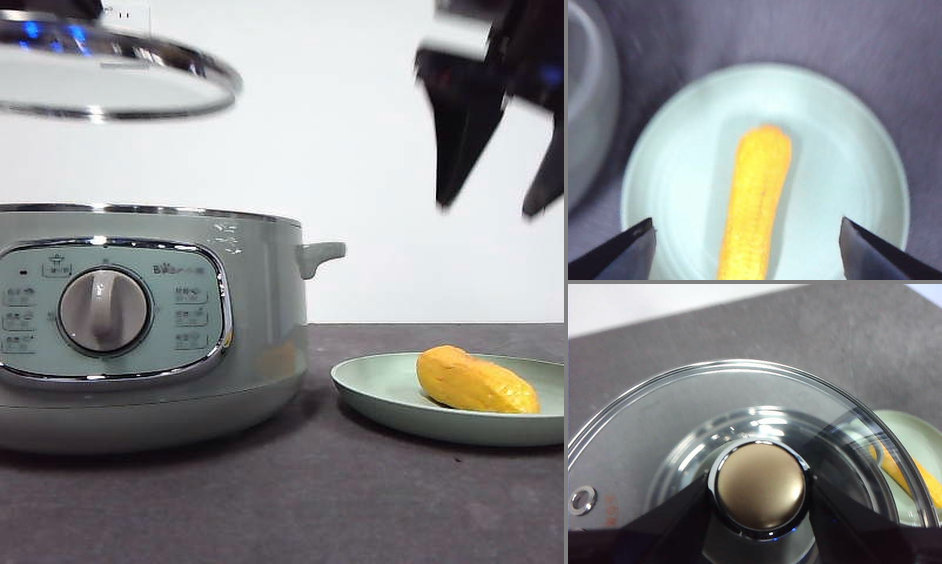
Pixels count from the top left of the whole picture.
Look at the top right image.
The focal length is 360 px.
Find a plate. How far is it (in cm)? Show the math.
Position in the image: (846, 166)
Edge pixels: (621, 206), (909, 206)
Apparent size = 909 - 621 = 288 px
Physical size ≈ 20.3 cm
Depth = focal length · physical size / apparent size = 360 · 20.3 / 288 = 25.4 cm
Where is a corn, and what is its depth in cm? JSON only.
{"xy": [754, 219], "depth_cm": 23.9}
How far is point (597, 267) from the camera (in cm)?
9.2
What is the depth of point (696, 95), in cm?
27.6
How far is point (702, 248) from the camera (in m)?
0.274
